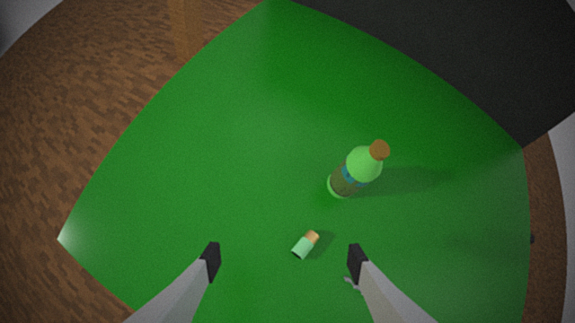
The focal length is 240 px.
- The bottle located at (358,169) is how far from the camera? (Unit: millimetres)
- 356 millimetres
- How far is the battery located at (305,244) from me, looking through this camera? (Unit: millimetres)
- 383 millimetres
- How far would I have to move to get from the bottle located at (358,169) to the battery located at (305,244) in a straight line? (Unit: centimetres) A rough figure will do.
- 15 centimetres
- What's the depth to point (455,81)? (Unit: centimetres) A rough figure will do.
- 72 centimetres
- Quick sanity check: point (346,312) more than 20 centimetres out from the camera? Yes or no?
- Yes
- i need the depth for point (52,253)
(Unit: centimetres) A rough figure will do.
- 85 centimetres
